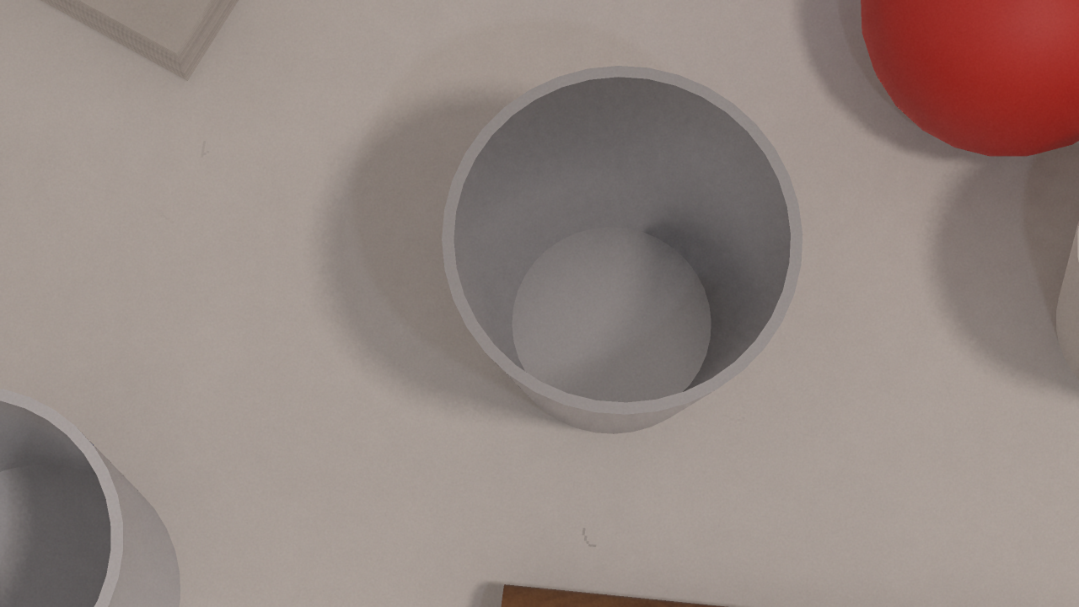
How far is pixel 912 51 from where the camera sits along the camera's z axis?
67.7cm

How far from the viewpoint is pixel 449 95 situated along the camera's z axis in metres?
0.735

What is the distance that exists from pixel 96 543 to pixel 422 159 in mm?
145

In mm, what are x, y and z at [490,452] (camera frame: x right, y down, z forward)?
(-14, 42, 710)

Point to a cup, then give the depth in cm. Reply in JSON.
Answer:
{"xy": [621, 244], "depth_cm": 72.0}

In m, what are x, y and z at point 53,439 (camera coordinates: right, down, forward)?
(-0.128, 0.036, 0.656)

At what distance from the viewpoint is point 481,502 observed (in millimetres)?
707

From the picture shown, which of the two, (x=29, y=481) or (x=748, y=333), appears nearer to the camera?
(x=748, y=333)

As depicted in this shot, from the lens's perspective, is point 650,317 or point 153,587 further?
point 650,317

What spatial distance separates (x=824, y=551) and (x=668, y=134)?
5.20 inches

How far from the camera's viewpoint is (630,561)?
2.305 ft

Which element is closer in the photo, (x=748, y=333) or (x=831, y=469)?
(x=748, y=333)

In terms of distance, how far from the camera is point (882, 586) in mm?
701

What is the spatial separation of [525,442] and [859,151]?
0.131 metres

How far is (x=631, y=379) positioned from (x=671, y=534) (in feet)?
0.150

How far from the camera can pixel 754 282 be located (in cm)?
66.1

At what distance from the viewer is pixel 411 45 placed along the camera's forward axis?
73.9cm

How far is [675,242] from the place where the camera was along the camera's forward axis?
716 mm
